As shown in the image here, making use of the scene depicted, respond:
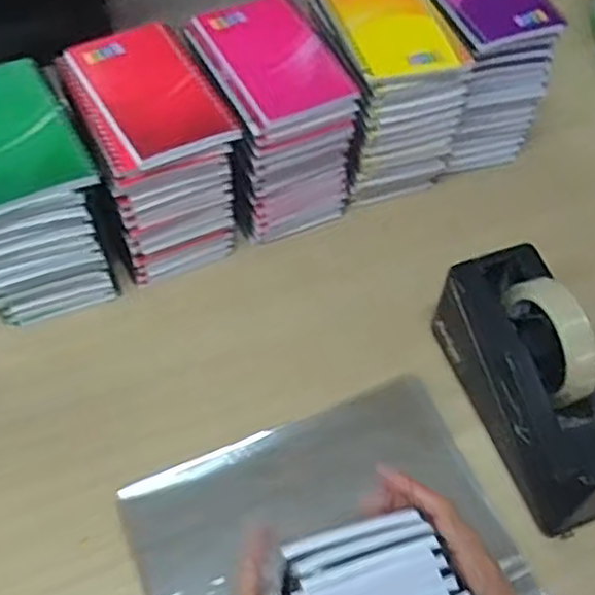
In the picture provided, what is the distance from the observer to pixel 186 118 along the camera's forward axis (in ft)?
1.816

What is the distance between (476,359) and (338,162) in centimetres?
21.7

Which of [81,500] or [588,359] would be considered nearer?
[588,359]

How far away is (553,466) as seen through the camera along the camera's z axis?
1.708ft

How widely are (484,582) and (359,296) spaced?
32.5 centimetres

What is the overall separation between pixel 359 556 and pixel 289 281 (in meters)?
0.329

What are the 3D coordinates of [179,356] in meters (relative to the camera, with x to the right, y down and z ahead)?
(-0.106, 0.054, 0.666)

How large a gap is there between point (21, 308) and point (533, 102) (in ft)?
1.626

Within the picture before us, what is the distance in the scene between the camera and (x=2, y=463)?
613 mm

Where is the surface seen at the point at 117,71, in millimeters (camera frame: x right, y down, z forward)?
(-136, -172, 574)

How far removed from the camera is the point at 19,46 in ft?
7.327

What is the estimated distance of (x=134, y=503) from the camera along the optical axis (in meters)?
0.540

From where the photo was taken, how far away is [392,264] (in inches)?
26.97

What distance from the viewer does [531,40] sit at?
62.4 cm

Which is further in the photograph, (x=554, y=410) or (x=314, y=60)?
(x=314, y=60)

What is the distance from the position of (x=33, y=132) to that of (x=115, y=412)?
0.793ft

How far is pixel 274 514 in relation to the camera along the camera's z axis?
55.9 centimetres

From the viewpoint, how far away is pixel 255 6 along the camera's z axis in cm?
61.6

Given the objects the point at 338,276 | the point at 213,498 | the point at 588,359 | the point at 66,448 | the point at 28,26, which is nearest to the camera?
the point at 588,359

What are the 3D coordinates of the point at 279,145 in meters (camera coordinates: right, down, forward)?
(-0.014, -0.121, 0.591)

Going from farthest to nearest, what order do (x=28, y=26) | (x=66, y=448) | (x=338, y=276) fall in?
(x=28, y=26), (x=338, y=276), (x=66, y=448)

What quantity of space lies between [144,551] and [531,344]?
31.8 cm

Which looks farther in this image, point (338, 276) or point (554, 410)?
point (338, 276)
